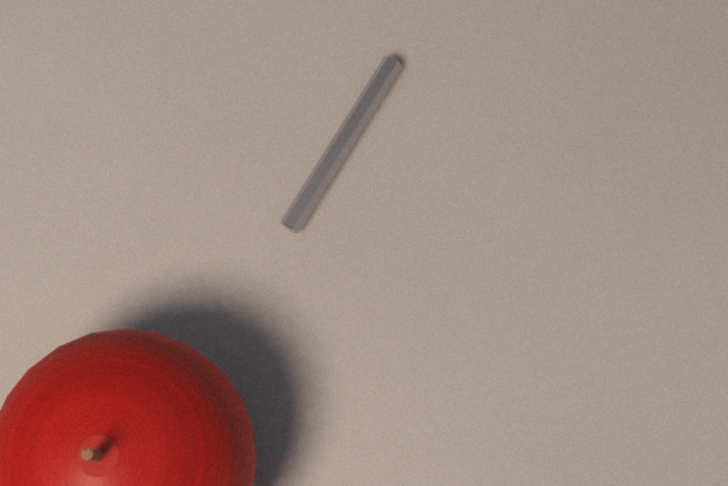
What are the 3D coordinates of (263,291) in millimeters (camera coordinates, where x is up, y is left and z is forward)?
(-13, 26, 339)

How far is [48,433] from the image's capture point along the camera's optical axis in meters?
0.278

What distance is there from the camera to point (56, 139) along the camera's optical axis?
34.9 centimetres

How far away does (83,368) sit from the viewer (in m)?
0.284

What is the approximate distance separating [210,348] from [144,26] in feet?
0.301

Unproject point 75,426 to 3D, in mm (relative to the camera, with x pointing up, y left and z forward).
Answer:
(-39, 62, 277)

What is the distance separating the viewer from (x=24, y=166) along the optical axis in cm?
34.7

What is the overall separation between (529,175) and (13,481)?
154 millimetres

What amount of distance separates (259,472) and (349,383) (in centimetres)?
3.2

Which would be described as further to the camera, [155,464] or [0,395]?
[0,395]

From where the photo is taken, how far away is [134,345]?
0.291m

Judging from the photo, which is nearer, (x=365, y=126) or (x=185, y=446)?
(x=185, y=446)

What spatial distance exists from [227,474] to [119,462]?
0.083 ft

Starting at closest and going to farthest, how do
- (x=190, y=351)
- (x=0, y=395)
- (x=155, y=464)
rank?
(x=155, y=464) < (x=190, y=351) < (x=0, y=395)

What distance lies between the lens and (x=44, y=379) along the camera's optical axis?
286mm

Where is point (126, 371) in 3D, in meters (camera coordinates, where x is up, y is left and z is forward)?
(-0.028, 0.052, 0.283)

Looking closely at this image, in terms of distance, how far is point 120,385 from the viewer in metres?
0.281

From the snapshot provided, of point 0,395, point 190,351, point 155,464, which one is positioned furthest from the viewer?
point 0,395

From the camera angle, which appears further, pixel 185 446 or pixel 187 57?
pixel 187 57

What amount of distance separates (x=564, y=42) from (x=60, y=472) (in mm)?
176

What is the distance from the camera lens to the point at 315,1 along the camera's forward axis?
0.356 m

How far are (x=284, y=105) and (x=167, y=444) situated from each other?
0.361 ft

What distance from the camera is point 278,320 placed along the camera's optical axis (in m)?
0.338
